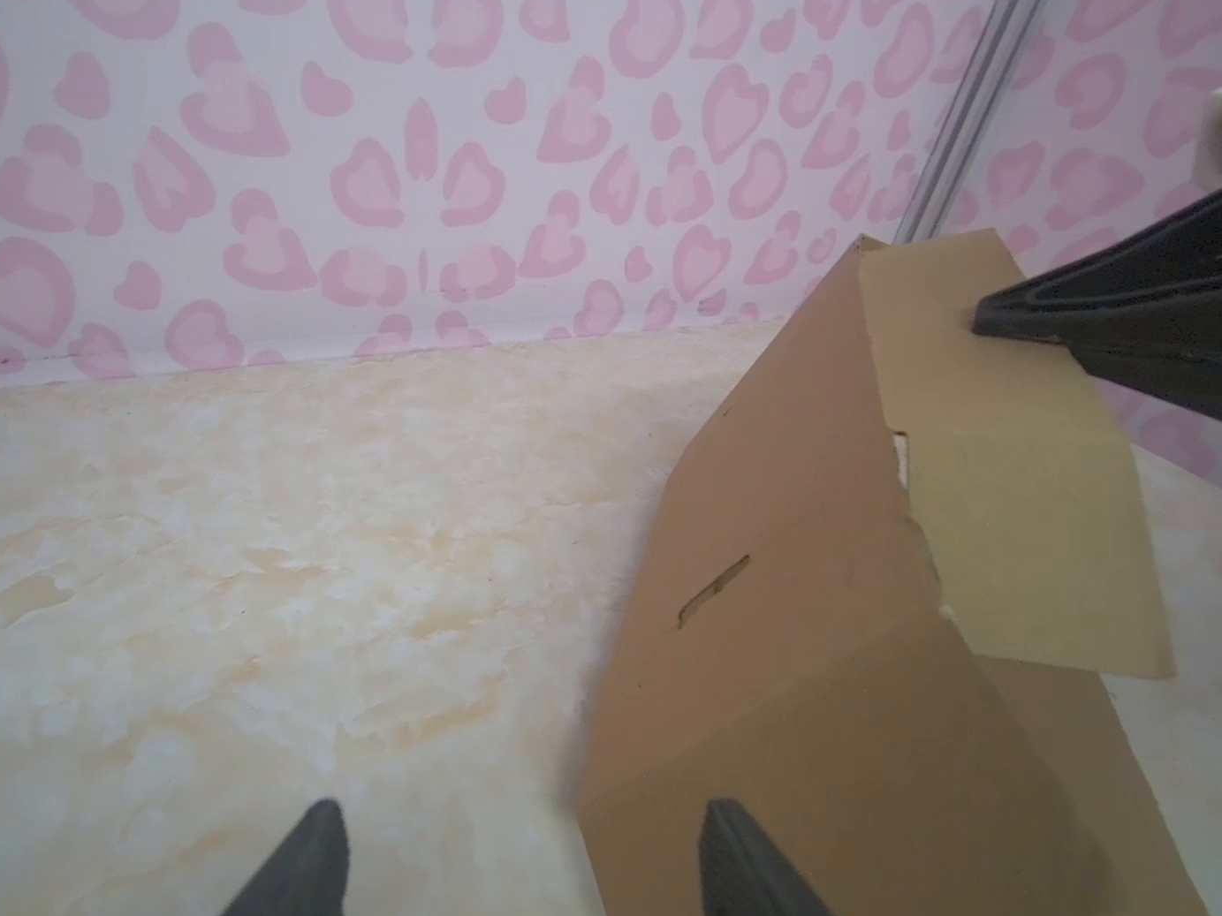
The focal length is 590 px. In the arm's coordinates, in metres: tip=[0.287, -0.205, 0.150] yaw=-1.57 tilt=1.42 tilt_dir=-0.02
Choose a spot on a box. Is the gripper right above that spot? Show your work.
Box: at (823, 651)
Spot straight below the gripper: below the image
Gap right in the image: about 0.071 m
Gap up in the image: about 0.045 m
Image right, in the arm's axes = (cos(yaw), sin(yaw)) = (cos(-1.57), sin(-1.57)) = (0.001, -1.000)
Image up, in the arm's axes = (-sin(yaw), cos(yaw)) = (1.000, 0.001)
Move = gap right * image right + gap up * image up = 0.071 * (0.001, -1.000) + 0.045 * (1.000, 0.001) = (0.045, -0.071) m
Target = tip + move = (0.287, -0.205) + (0.045, -0.071) = (0.332, -0.276) m
Length of the move = sqrt(0.045^2 + (-0.071)^2) = 0.084 m
Lined up (within 0.02 m)? 0.084 >= 0.02, so no
